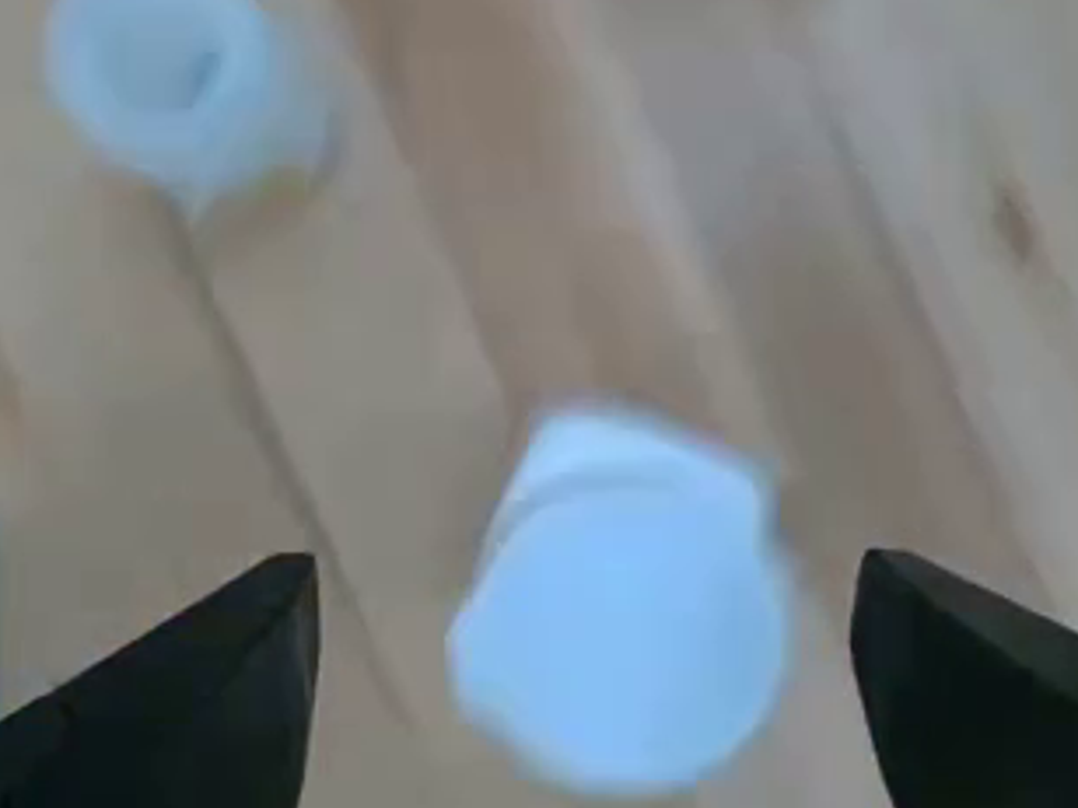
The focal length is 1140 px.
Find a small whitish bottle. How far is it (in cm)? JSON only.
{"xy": [621, 641], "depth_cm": 13.8}
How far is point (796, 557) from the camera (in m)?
0.223
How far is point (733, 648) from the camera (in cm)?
13.8
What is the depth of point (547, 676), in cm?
13.9
